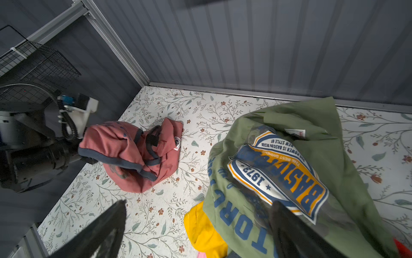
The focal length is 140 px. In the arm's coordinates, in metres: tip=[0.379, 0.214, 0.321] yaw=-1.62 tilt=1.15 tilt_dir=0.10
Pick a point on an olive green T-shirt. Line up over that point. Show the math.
Olive green T-shirt: at (334, 156)
Spot straight below the gripper: (230, 228)
Gap right in the image ≈ 0.184 m
Gap up in the image ≈ 0.092 m
Image right, in the arm's axes = (cos(yaw), sin(yaw)) = (cos(-1.62), sin(-1.62)) = (-0.049, -0.999)
Image up, in the arm's axes = (-sin(yaw), cos(yaw)) = (0.999, -0.049)
Move = gap right × image right + gap up × image up = 0.184 × (-0.049, -0.999) + 0.092 × (0.999, -0.049) = (0.083, -0.188) m
New position = tip + move = (0.379, 0.214) + (0.083, -0.188) = (0.462, 0.026) m
Distance to move = √(0.083² + (-0.188)²) = 0.206 m
Lined up to begin with (within 0.02 m)? 0.206 ≥ 0.02, so no
